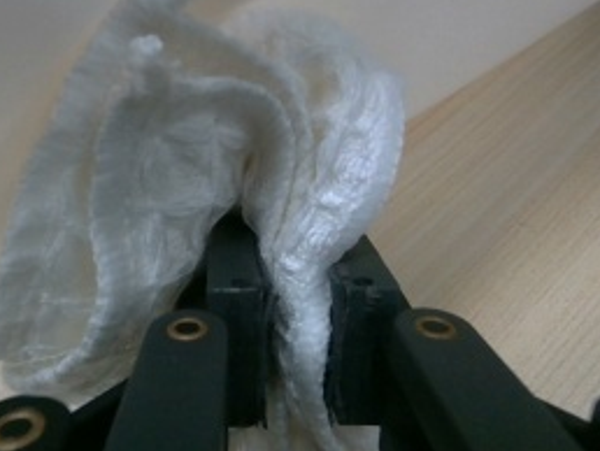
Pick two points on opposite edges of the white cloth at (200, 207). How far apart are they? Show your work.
True span ≈ 6.0 cm
Edge pixels: (20, 198), (373, 216)
Apparent span = √((373 - 20)² + (216 - 198)²) = 353 px
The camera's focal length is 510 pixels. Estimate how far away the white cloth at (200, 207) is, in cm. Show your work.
Depth = focal length × true span / apparent span = 510 × 6.0 / 353 = 8.7 cm
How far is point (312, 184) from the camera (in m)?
0.086
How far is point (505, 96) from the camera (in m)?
0.171
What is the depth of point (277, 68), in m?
0.086
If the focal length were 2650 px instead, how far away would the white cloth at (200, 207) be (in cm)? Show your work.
Depth = focal length × true span / apparent span = 2650 × 6.0 / 353 = 45.0 cm
